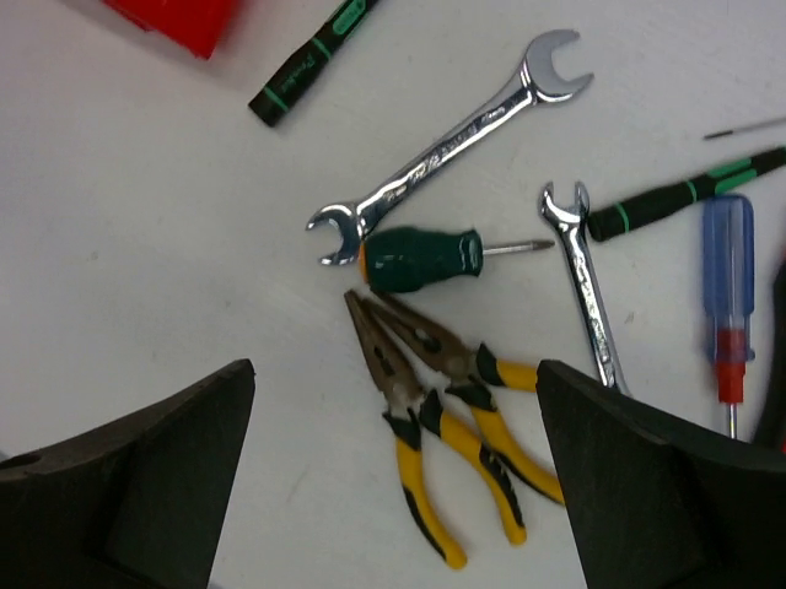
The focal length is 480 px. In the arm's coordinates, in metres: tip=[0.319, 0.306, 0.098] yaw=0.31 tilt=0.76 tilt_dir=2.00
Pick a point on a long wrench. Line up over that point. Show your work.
Long wrench: pixel (448, 135)
Spot straight below the gripper: (418, 323)
Error right in the picture ≈ 0.016 m
Error up in the picture ≈ 0.098 m
Picture right, in the arm's axes = (cos(yaw), sin(yaw)) = (cos(0.31), sin(0.31)) = (0.952, 0.305)
Picture up, in the arm's axes = (-sin(yaw), cos(yaw)) = (-0.305, 0.952)
Move = error right × picture right + error up × picture up = 0.016 × (0.952, 0.305) + 0.098 × (-0.305, 0.952) = (-0.015, 0.098) m
Target = tip + move = (0.319, 0.306) + (-0.015, 0.098) = (0.304, 0.404) m
Length of the move = √((-0.015)² + 0.098²) = 0.099 m
Already lined up (within 0.02 m)? 0.099 ≥ 0.02, so no
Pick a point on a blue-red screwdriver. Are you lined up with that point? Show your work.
Blue-red screwdriver: pixel (727, 270)
Spot straight below the gripper: (418, 323)
Error right in the picture ≈ 0.152 m
Error up in the picture ≈ 0.027 m
Picture right, in the arm's axes = (cos(yaw), sin(yaw)) = (cos(0.31), sin(0.31)) = (0.952, 0.305)
Picture up, in the arm's axes = (-sin(yaw), cos(yaw)) = (-0.305, 0.952)
Move = error right × picture right + error up × picture up = 0.152 × (0.952, 0.305) + 0.027 × (-0.305, 0.952) = (0.136, 0.072) m
Target = tip + move = (0.319, 0.306) + (0.136, 0.072) = (0.455, 0.378) m
Length of the move = √(0.136² + 0.072²) = 0.154 m
Lined up (within 0.02 m)? 0.154 ≥ 0.02, so no
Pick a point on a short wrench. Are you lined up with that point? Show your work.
Short wrench: pixel (587, 301)
Spot straight below the gripper: (418, 323)
Error right in the picture ≈ 0.088 m
Error up in the picture ≈ 0.012 m
Picture right, in the arm's axes = (cos(yaw), sin(yaw)) = (cos(0.31), sin(0.31)) = (0.952, 0.305)
Picture up, in the arm's axes = (-sin(yaw), cos(yaw)) = (-0.305, 0.952)
Move = error right × picture right + error up × picture up = 0.088 × (0.952, 0.305) + 0.012 × (-0.305, 0.952) = (0.080, 0.038) m
Target = tip + move = (0.319, 0.306) + (0.080, 0.038) = (0.399, 0.344) m
Length of the move = √(0.080² + 0.038²) = 0.089 m
Lined up (within 0.02 m)? 0.089 ≥ 0.02, so no
